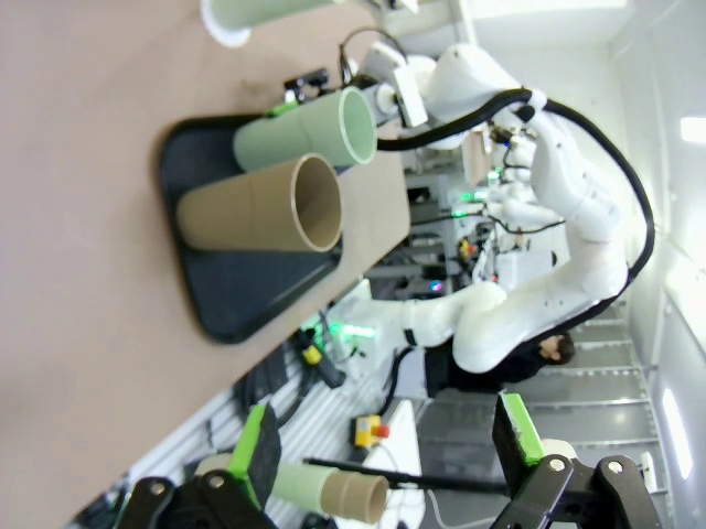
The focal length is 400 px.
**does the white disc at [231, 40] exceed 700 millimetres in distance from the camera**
Nope

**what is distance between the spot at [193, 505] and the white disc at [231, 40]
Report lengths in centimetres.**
53.1 centimetres

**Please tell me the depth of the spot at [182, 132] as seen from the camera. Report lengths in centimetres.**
39.2 centimetres

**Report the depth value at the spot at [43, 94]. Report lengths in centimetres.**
24.5 centimetres

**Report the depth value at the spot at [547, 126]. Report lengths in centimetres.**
50.1 centimetres

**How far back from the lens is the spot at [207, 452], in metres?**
0.588 metres

